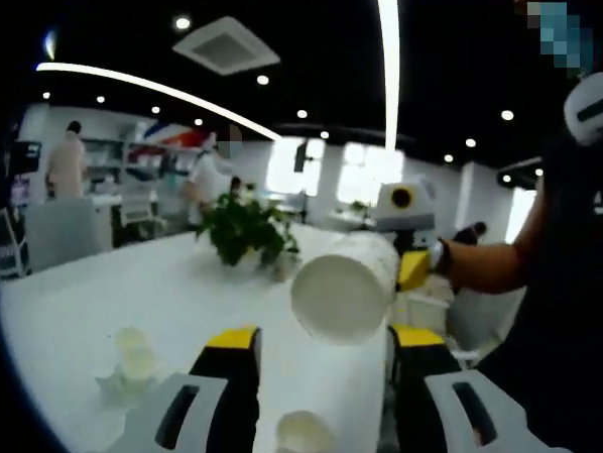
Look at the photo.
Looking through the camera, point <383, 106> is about 11.5 ft away.
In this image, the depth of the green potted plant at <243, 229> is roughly 2.3 ft.
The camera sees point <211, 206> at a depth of 4.8 ft.
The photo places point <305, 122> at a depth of 16.5 ft.
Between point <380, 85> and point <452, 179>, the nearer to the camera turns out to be point <380, 85>.
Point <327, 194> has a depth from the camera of 19.4 ft.
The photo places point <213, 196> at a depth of 4.9 ft.
